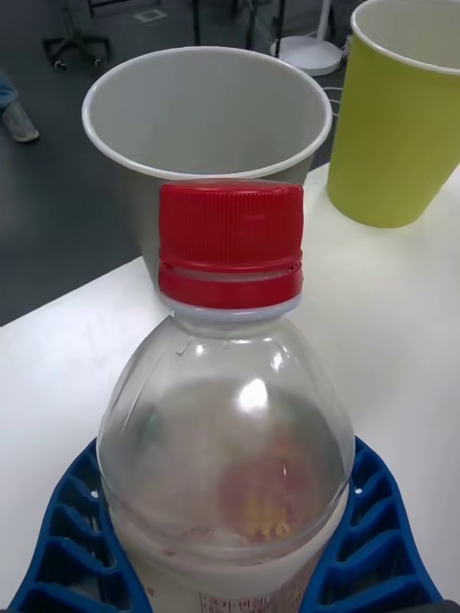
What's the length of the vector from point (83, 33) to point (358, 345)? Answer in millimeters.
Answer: Looks like 2962 mm.
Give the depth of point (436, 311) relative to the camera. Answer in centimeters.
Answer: Depth: 48.2 cm.
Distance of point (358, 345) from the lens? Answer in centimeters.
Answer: It's roughly 45.0 cm from the lens.
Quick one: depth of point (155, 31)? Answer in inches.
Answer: I'd say 99.0 in.
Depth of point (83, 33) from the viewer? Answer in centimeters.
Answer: It's roughly 246.5 cm from the lens.
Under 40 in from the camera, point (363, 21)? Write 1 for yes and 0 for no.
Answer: 1
